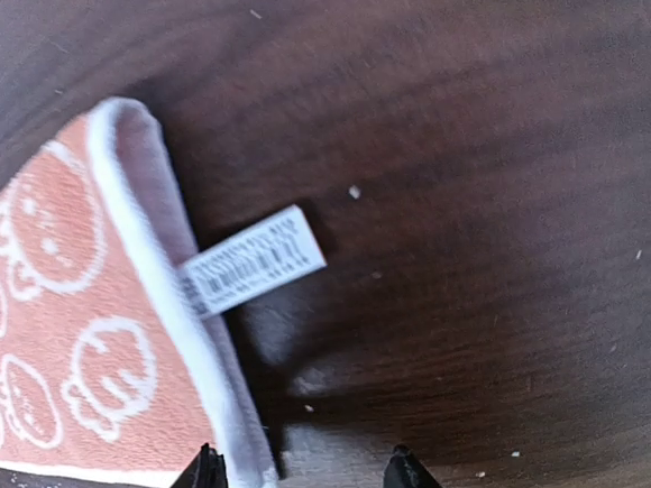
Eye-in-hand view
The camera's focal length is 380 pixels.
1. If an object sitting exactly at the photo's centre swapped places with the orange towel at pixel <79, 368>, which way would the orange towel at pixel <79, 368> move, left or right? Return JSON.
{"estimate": "right"}
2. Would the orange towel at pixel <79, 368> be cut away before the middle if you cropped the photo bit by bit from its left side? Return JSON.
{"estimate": "yes"}
